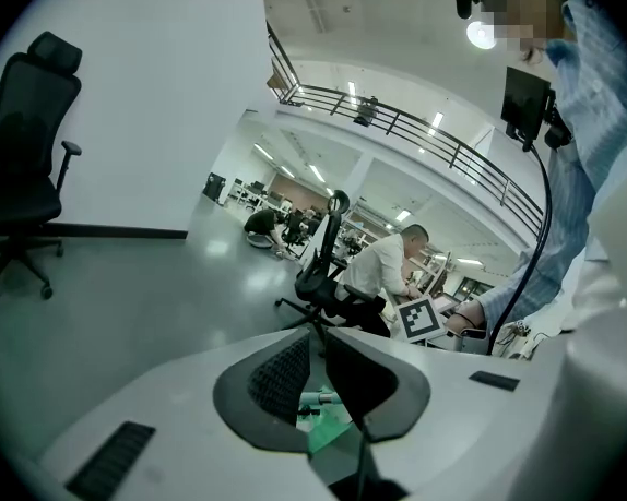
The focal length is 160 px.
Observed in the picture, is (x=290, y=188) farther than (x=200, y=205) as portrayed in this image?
Yes

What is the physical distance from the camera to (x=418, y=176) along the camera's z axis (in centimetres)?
245.5

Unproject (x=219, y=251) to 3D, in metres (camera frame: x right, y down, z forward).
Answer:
(-1.173, 0.016, 1.884)

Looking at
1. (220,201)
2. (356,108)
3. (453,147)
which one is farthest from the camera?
(220,201)

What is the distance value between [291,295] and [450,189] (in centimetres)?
317.8

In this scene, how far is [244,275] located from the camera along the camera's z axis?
67.67 inches

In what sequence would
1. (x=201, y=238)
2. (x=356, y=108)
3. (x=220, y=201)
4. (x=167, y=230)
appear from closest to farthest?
(x=167, y=230) < (x=201, y=238) < (x=356, y=108) < (x=220, y=201)

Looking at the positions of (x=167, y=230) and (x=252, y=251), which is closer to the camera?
(x=167, y=230)

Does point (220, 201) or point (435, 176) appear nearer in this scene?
point (435, 176)

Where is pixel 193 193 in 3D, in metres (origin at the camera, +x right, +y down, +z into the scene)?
(-1.216, -0.575, 1.409)

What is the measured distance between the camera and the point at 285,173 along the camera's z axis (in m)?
4.76

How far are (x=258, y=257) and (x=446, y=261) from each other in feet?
10.11

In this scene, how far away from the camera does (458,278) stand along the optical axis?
14.166 feet

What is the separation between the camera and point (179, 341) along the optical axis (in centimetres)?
69.1

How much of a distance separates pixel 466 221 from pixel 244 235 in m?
4.53

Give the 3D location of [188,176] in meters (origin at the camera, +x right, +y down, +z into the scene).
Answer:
(-1.176, -0.696, 1.250)

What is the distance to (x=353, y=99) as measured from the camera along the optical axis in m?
2.71

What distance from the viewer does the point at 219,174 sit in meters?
4.02

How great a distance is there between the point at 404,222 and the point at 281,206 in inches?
135.97

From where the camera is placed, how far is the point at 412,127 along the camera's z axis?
246.9cm

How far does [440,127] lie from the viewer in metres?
3.21

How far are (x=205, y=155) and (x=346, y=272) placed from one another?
1.67 m

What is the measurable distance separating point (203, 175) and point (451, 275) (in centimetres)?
652.3
